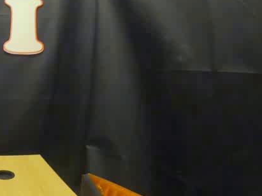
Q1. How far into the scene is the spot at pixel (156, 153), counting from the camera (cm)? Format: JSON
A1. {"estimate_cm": 65}

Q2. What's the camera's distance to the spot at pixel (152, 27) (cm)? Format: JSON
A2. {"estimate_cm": 72}

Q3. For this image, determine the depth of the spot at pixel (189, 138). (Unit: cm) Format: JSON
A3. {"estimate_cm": 59}

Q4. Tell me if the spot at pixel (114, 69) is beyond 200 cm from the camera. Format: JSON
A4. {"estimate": false}

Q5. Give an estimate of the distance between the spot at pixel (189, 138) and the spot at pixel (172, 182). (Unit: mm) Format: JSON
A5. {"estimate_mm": 157}

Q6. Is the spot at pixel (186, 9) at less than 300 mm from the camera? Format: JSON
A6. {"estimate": false}

